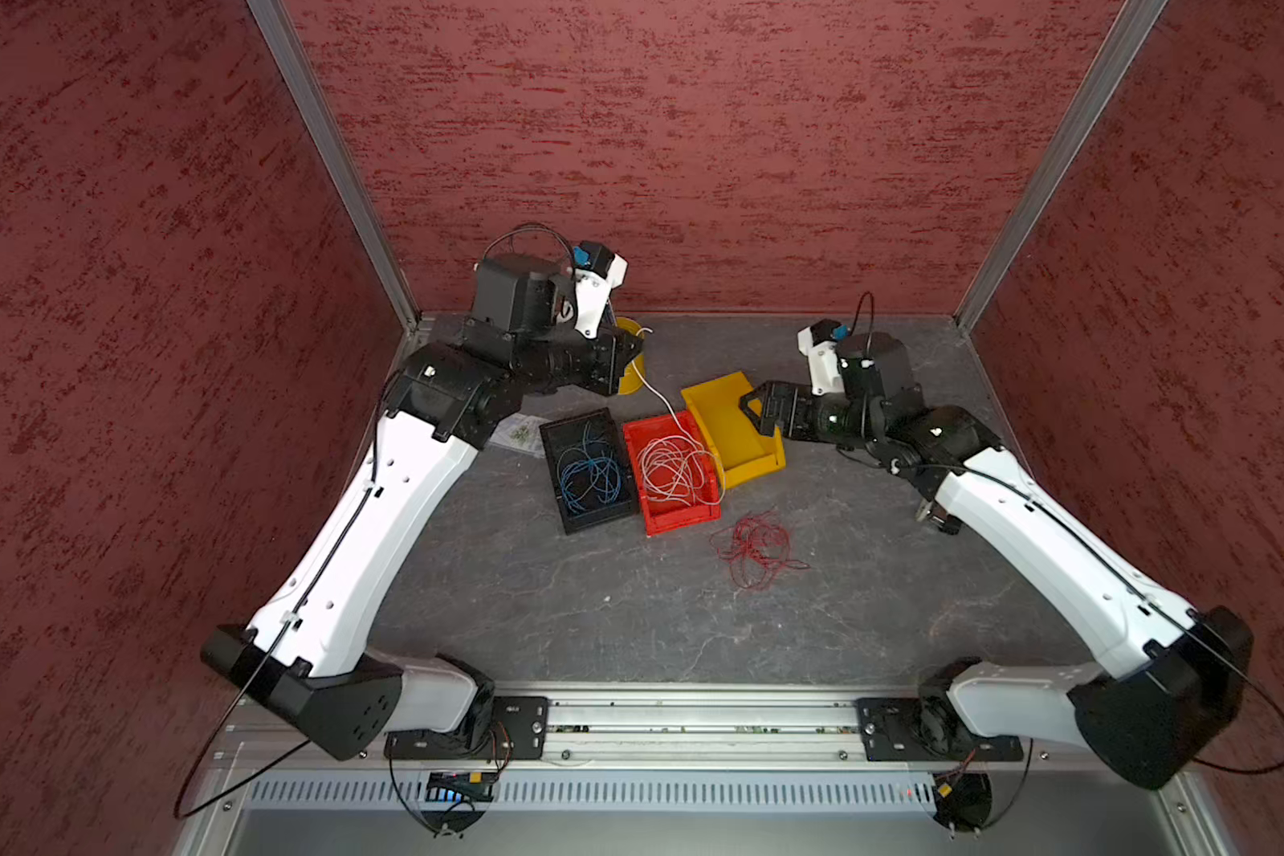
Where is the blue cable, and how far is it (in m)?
(597, 479), 0.950 m
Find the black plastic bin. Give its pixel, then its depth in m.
(590, 462), 0.977 m
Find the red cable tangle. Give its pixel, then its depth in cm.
(754, 548), 91.5 cm
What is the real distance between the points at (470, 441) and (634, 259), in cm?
75.9
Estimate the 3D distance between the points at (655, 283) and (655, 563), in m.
0.571
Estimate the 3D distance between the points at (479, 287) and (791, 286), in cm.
86.2
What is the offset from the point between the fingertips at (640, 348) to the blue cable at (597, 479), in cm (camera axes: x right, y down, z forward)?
-8.0, 20.5, 27.5
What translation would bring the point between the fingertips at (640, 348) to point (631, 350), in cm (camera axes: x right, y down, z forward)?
-1.0, 0.3, -0.9
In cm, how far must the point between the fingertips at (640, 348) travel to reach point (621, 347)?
10.2
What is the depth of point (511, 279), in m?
0.464
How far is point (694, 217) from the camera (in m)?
1.076
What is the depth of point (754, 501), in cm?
96.5
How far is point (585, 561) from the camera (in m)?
0.901
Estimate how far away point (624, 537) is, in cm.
92.7
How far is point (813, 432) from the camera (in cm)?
67.8
